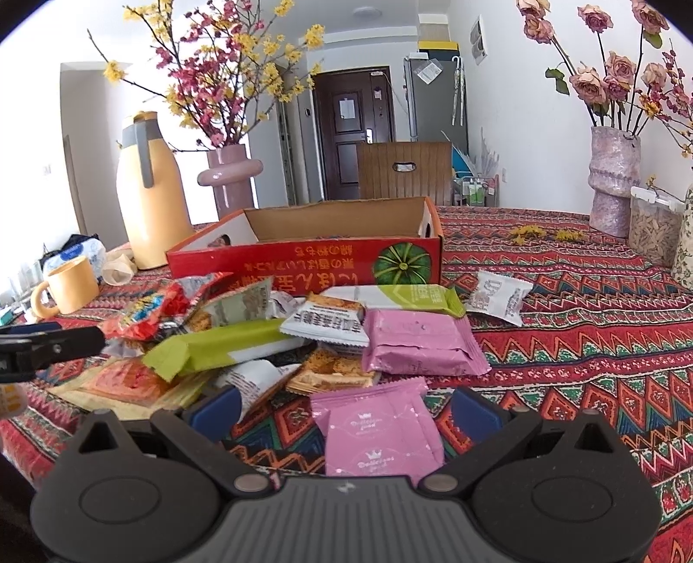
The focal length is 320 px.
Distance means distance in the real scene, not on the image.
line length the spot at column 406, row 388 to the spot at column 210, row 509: 169mm
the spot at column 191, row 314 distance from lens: 266mm
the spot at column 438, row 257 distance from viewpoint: 299mm
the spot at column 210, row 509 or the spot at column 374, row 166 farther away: the spot at column 374, row 166
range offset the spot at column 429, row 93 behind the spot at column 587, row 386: 2280mm
